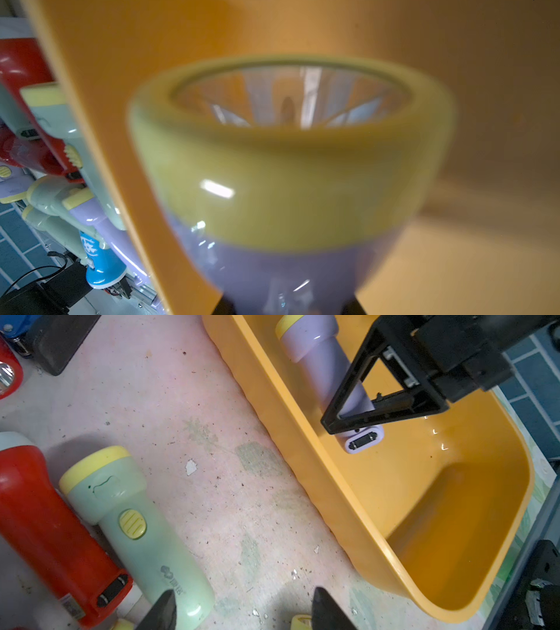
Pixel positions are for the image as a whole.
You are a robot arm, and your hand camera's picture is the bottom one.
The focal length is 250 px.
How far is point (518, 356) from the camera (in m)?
0.458
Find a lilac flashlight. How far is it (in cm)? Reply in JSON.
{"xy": [317, 346], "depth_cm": 20.3}
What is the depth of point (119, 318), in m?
0.230
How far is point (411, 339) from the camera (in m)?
0.140
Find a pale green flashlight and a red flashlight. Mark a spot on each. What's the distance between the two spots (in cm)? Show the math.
Pale green flashlight: pixel (141, 539), depth: about 15.7 cm
Red flashlight: pixel (30, 519), depth: about 14.2 cm
Offset in the image plane: about 6.0 cm
Depth offset = 15.7 - 14.2 = 1.5 cm
Distance = sqrt(offset in the image plane^2 + depth offset^2) = sqrt(6.0^2 + 1.5^2) = 6.2 cm
